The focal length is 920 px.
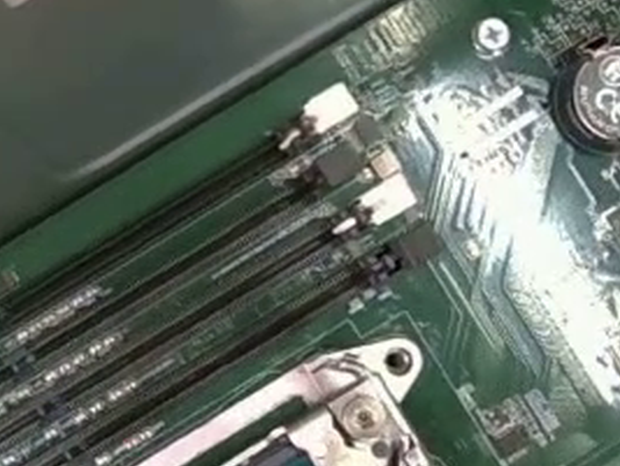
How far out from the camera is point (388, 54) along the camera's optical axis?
0.643 ft

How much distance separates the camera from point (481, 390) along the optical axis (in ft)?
0.63

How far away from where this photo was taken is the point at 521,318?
194 millimetres

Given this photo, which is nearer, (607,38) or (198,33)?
(198,33)

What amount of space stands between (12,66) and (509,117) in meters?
0.12

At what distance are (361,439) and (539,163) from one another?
68 millimetres

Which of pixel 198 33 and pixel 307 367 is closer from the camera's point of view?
pixel 198 33

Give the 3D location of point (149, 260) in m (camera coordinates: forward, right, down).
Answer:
(0.185, -0.033, 0.006)

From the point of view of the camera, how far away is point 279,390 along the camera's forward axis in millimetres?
186

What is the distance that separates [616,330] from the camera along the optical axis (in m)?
0.20

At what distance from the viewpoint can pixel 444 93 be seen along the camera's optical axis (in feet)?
0.65

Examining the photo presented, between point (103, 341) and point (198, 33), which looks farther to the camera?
point (103, 341)

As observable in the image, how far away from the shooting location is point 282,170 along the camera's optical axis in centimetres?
18.9

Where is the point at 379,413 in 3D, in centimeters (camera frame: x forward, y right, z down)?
(18.3, 1.3, 3.6)

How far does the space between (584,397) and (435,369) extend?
31mm

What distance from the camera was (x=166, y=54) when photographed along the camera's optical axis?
0.459 ft

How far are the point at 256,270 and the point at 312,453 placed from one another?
0.04 m

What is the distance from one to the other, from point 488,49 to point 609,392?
0.244 ft

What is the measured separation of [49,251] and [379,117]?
0.07m

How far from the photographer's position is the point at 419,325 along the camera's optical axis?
0.19 meters

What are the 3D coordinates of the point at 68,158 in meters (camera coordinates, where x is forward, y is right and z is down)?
(0.163, -0.044, -0.014)
